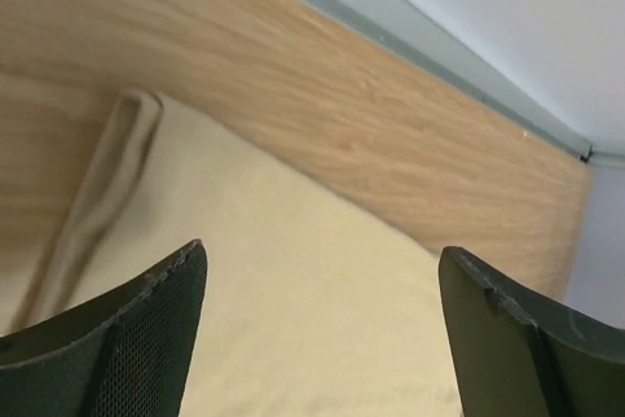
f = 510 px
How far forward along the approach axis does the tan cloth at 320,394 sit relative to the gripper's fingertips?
0.007 meters

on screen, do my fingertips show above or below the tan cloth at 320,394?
above

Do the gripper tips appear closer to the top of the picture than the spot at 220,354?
yes

